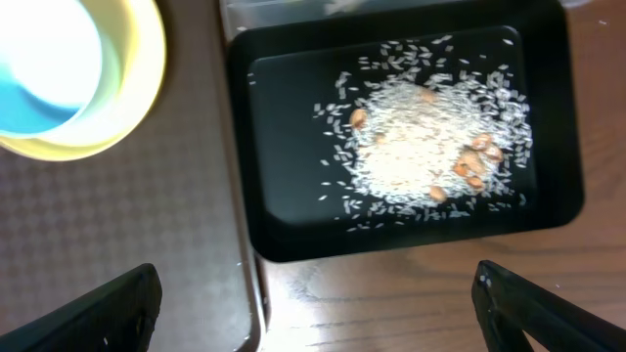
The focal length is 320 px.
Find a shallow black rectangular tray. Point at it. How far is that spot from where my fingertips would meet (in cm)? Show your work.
Where the fingertips would meet: pixel (309, 291), depth ≈ 9.5 cm
Shallow black rectangular tray: pixel (294, 57), depth ≈ 28.5 cm
Forward = object depth − fingertip depth = 28.5 − 9.5 = 19.0 cm
Right of the fingertips ≈ -1.3 cm
Down from the fingertips ≈ -14.0 cm
Distance = √(forward² + right² + down²) = √(19.0² + (-1.3)² + (-14.0)²) = 23.6 cm
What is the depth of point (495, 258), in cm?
29.4
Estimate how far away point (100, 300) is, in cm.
7.3
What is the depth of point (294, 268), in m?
0.30
